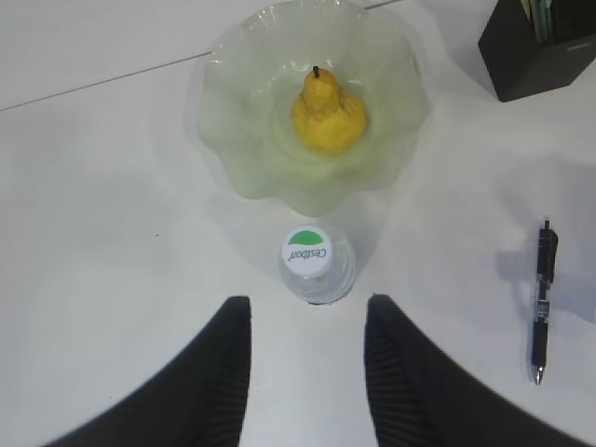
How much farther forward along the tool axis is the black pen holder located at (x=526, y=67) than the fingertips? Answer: 32.0 cm.
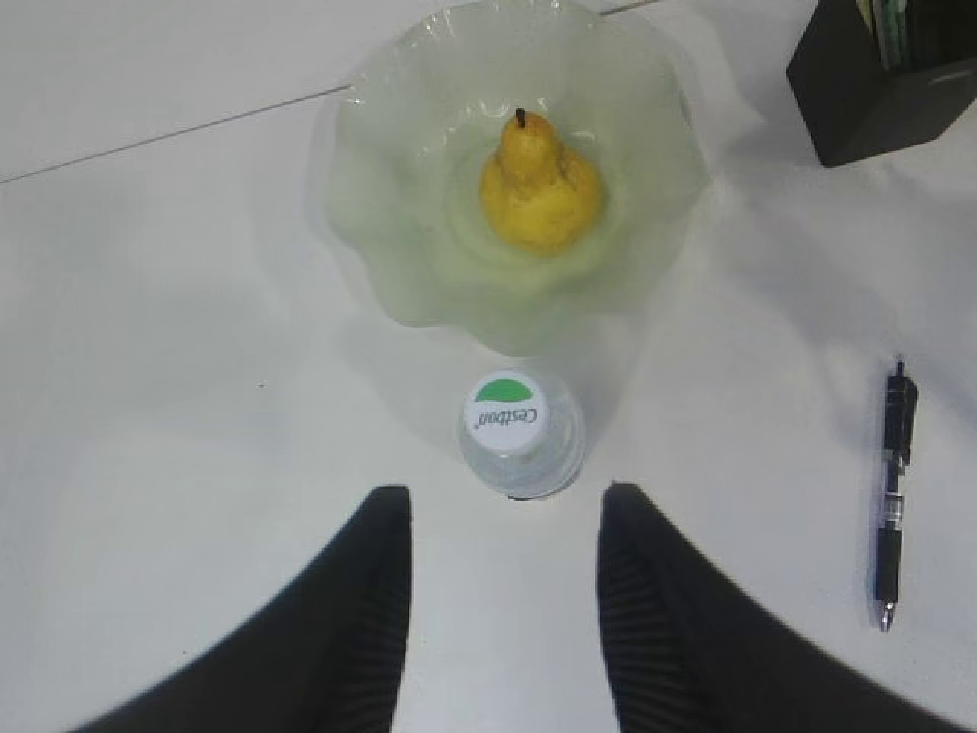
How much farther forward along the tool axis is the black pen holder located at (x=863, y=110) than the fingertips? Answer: 32.3 cm.
